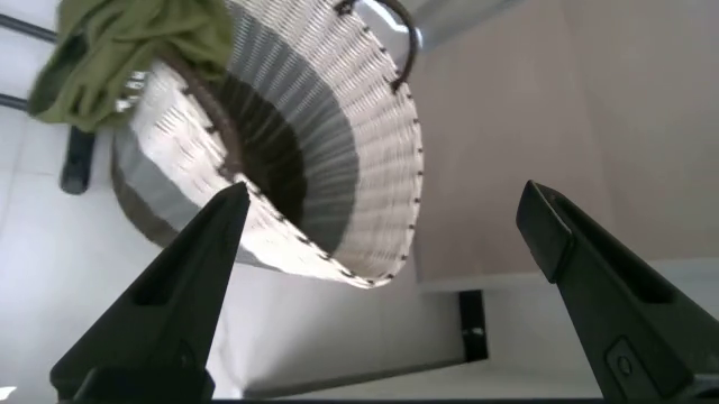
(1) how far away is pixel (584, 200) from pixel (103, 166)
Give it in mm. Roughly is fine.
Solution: 1044 mm
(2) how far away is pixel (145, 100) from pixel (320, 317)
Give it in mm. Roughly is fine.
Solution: 664 mm
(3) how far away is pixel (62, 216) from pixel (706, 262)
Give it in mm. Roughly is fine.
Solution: 1217 mm
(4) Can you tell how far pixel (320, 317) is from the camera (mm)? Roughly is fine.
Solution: 897 mm
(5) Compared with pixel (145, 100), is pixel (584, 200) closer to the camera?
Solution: no
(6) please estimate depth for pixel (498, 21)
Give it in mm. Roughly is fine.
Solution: 1096 mm
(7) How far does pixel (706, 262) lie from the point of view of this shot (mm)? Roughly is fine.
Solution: 718 mm
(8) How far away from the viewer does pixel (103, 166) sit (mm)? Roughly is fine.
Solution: 665 mm
